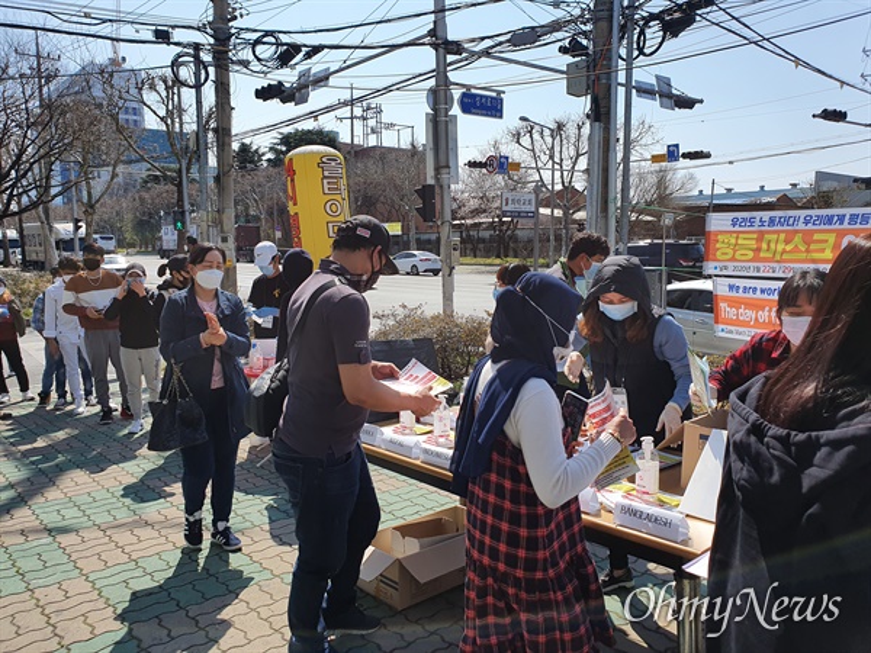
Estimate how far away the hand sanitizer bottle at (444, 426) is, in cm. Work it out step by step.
Edge pixels: (443, 399), (447, 447)
Actual size ≈ 26.1 cm
Apparent size = √((447 - 443)² + (447 - 399)²) = 48 px
Focal length ≈ 640 px
Depth = focal length · actual size / apparent size = 640 · 26.1 / 48 = 348.0 cm
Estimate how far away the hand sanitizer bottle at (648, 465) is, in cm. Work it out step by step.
Edge pixels: (649, 436), (646, 493)
Actual size ≈ 22.7 cm
Apparent size = √((649 - 646)² + (493 - 436)²) = 57 px
Depth = focal length · actual size / apparent size = 640 · 22.7 / 57 = 254.9 cm
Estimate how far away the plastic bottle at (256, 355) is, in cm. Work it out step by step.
Edge pixels: (253, 340), (253, 371)
Actual size ≈ 27.4 cm
Apparent size = 371 - 340 = 31 px
Depth = focal length · actual size / apparent size = 640 · 27.4 / 31 = 565.7 cm
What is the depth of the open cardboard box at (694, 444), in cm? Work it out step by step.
Edge pixels: (726, 407), (667, 491)
Actual size ≈ 42.2 cm
Apparent size = √((726 - 667)² + (491 - 407)²) = 103 px
Depth = focal length · actual size / apparent size = 640 · 42.2 / 103 = 262.2 cm
